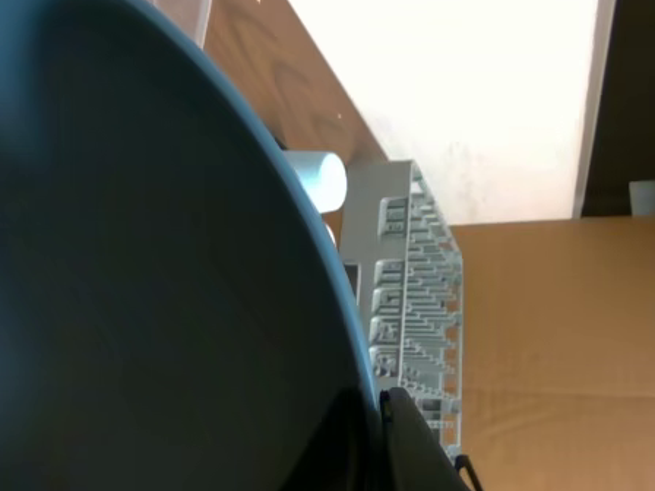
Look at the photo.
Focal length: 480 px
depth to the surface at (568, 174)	93.1 cm
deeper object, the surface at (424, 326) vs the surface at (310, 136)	The surface at (424, 326)
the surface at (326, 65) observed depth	67.0 cm
